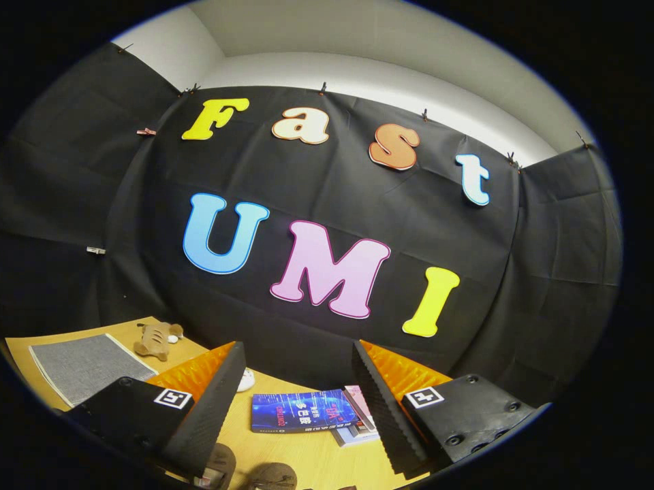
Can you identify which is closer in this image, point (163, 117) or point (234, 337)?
point (234, 337)

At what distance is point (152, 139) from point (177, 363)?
1285 mm

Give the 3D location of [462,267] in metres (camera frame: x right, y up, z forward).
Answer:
(0.528, -0.094, 0.753)

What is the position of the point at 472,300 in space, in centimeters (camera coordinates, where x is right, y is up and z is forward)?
(59.7, -24.6, 74.2)

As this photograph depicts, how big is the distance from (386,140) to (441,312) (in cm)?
80.3

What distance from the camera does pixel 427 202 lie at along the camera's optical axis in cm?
77.7

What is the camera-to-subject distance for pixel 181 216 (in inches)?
31.06

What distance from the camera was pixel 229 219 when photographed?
777 millimetres

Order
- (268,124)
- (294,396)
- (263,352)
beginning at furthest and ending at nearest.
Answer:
(268,124) > (263,352) > (294,396)

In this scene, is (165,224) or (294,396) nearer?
(294,396)

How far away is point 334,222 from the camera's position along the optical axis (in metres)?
0.771

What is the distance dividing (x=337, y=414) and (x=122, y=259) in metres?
1.159

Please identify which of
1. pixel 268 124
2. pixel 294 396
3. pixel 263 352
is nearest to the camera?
pixel 294 396

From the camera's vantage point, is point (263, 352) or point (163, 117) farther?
point (163, 117)

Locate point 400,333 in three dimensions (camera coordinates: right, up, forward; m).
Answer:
(0.278, -0.370, 0.736)

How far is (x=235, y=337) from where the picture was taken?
732mm

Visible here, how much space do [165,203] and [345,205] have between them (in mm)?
781

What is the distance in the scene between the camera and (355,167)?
0.789 meters

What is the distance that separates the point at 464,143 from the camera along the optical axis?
0.794 metres

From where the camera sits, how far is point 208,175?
2.635ft

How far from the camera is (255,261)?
759 mm

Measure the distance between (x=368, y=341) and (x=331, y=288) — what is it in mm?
267

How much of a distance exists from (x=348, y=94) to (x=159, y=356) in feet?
4.841
